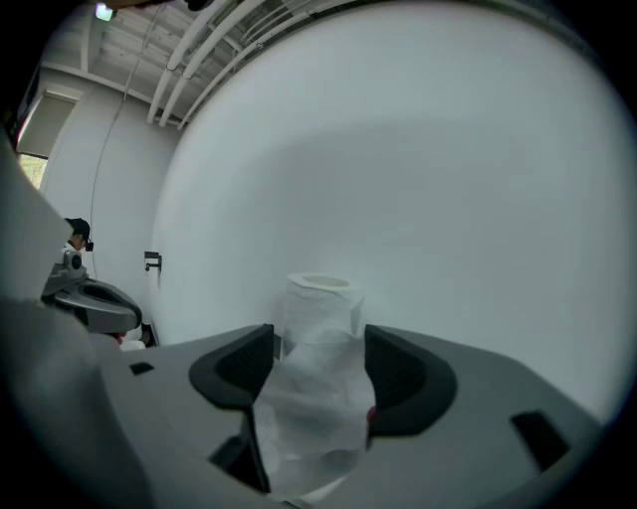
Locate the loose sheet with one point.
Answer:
(310, 419)

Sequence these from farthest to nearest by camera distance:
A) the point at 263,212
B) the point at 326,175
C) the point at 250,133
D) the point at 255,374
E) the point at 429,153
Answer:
the point at 250,133 → the point at 263,212 → the point at 326,175 → the point at 429,153 → the point at 255,374

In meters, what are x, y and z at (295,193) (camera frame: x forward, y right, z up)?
(0.193, -0.032, 0.082)

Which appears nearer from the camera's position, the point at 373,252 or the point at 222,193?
the point at 373,252

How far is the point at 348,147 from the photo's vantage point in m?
0.161

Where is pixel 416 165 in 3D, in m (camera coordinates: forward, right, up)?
(0.126, 0.100, 0.091)

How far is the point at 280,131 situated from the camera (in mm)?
223

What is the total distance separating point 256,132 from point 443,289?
1.361ft

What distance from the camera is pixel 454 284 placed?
0.106 m

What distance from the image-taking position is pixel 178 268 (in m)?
0.428

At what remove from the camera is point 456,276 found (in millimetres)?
106

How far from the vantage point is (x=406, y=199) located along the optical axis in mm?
130

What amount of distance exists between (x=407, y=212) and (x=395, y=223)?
0.016 metres

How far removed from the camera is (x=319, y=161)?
179mm

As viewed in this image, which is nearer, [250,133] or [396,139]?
[396,139]

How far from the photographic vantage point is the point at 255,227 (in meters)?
0.225

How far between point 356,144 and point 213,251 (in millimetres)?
331

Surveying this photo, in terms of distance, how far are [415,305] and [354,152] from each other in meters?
0.179
